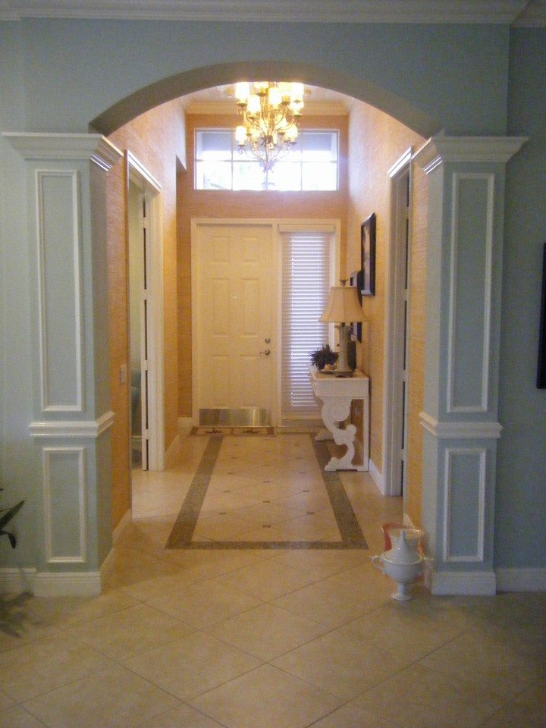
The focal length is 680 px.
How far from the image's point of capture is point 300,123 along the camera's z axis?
738 cm

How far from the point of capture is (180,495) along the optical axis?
5.12 m

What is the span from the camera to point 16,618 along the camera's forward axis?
10.3 feet

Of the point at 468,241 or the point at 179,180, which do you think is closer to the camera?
the point at 468,241

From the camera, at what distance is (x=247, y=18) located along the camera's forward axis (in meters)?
3.14

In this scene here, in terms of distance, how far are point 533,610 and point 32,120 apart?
334 cm

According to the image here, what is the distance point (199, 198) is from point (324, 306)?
1.84 metres

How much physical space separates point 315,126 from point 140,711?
6.35 m

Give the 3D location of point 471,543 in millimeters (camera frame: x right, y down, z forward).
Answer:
(995, 900, 3387)

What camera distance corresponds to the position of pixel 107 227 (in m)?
3.73

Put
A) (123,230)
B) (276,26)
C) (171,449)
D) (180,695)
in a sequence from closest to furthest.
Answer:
(180,695) < (276,26) < (123,230) < (171,449)

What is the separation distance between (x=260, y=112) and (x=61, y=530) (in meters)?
3.71

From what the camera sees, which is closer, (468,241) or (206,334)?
(468,241)

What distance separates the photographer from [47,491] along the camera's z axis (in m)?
3.34

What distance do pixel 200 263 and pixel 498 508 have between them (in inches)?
195

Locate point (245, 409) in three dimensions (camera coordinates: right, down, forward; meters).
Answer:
(-0.32, 0.52, 7.75)

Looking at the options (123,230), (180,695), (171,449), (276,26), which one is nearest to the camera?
(180,695)

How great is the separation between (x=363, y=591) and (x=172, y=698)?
127 centimetres

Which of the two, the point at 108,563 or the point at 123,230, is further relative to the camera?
the point at 123,230

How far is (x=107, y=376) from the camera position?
357 cm

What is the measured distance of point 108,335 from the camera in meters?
3.67

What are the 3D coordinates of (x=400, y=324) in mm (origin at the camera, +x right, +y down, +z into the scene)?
(938, -292, 4957)

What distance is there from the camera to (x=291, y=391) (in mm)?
7723
